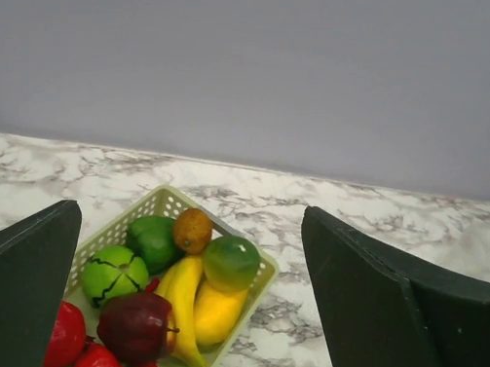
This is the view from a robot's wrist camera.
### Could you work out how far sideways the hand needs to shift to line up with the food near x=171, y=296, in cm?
Left: 3.1 centimetres.

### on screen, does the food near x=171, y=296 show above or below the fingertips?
Below.

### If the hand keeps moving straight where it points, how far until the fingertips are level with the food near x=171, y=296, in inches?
About 3.7 inches.

